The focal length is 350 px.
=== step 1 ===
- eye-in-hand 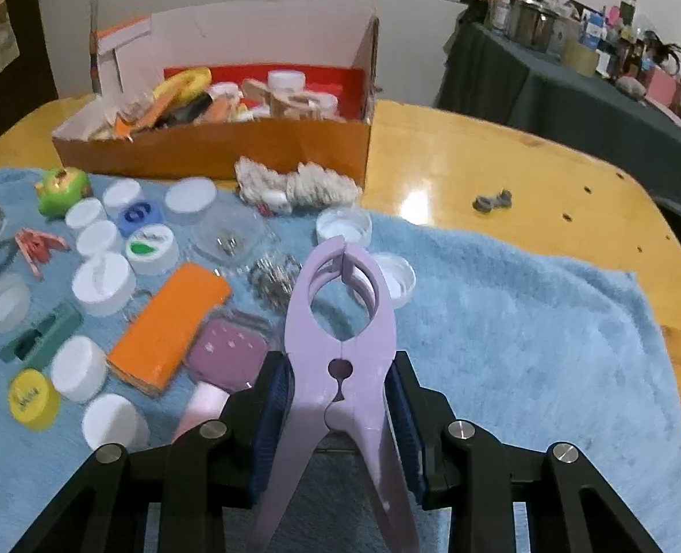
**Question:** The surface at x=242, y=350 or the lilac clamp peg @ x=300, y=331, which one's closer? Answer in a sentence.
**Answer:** The lilac clamp peg @ x=300, y=331 is closer to the camera.

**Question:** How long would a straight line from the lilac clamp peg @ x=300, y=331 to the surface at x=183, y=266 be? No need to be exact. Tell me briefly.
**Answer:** Around 9 cm.

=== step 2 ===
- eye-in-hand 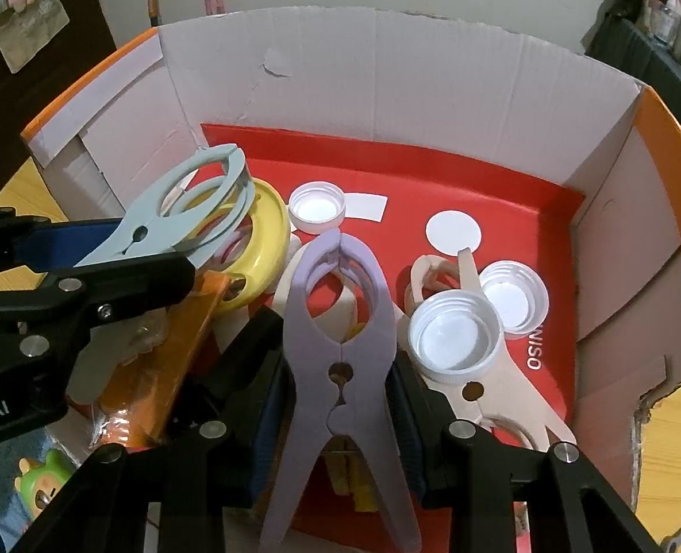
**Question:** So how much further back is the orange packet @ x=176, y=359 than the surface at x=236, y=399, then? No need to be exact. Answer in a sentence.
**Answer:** The orange packet @ x=176, y=359 is farther by 3 cm.

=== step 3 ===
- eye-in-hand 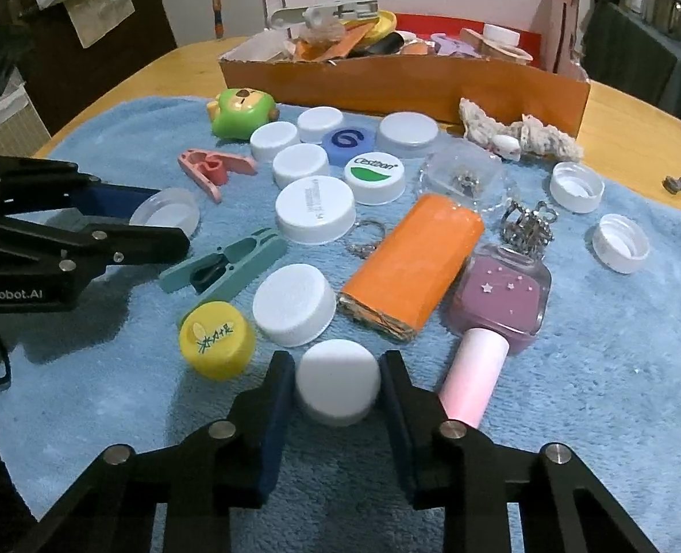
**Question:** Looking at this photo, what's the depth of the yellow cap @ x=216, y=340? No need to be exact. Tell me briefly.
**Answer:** Roughly 13 cm.

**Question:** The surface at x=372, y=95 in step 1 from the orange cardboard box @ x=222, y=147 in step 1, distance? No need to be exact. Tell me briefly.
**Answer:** Looks like 12 cm.

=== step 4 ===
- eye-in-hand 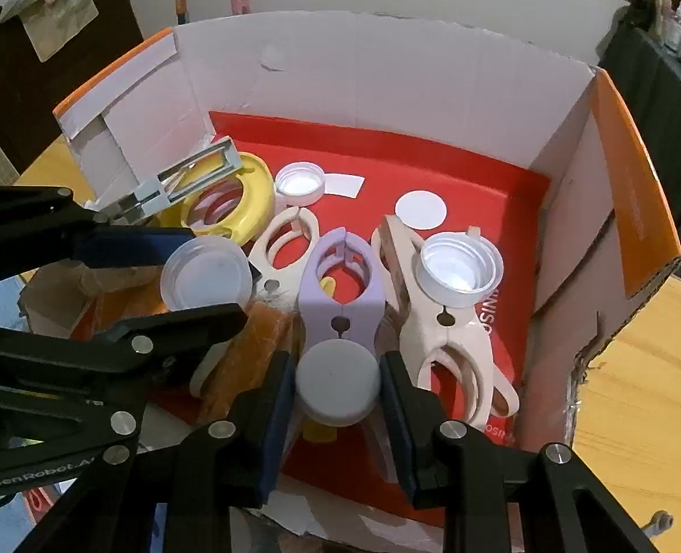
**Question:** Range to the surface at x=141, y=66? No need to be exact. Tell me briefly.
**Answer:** Maybe 18 cm.

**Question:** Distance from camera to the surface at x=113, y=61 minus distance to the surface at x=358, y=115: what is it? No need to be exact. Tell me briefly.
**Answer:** by 91 cm

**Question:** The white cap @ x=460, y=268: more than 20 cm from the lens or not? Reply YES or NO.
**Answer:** NO.

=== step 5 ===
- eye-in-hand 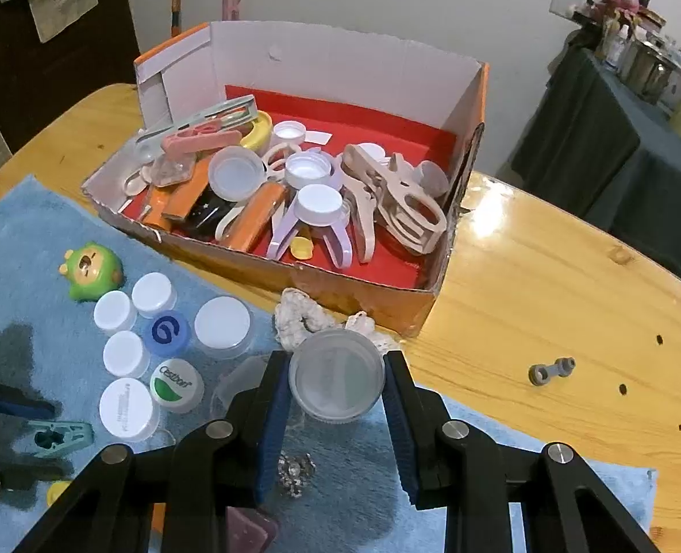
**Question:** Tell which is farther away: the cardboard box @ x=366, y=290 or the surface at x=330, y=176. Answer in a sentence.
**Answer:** The surface at x=330, y=176 is the farther one.

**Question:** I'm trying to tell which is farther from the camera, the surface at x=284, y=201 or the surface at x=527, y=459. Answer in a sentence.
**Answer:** It would be the surface at x=284, y=201.

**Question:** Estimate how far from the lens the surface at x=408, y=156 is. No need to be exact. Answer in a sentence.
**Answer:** Its depth is about 32 cm.

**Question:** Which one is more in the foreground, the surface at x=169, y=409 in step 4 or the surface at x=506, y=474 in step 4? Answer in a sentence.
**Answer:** The surface at x=506, y=474 in step 4 is in front.

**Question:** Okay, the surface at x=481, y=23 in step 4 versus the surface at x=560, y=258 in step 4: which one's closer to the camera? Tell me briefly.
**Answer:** Looks like the surface at x=560, y=258 in step 4.

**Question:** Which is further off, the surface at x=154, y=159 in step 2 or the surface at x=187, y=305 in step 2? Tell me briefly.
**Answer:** Probably the surface at x=154, y=159 in step 2.

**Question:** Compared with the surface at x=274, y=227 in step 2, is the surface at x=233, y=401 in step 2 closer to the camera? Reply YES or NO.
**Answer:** YES.

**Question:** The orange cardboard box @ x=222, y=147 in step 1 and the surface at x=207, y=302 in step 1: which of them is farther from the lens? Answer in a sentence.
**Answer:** I'd go with the orange cardboard box @ x=222, y=147 in step 1.

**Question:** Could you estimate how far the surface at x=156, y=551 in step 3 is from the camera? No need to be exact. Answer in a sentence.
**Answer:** The depth is 9 cm.

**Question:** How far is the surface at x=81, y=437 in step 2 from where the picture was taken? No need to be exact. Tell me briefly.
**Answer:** 12 cm or so.

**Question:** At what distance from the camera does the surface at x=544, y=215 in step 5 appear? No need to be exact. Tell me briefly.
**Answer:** Close to 30 cm.

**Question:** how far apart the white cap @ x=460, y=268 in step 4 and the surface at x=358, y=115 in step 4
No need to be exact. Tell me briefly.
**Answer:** Close to 13 cm.

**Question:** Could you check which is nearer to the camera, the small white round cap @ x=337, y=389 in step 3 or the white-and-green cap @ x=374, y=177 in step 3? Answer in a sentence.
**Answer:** The nearer one is the small white round cap.

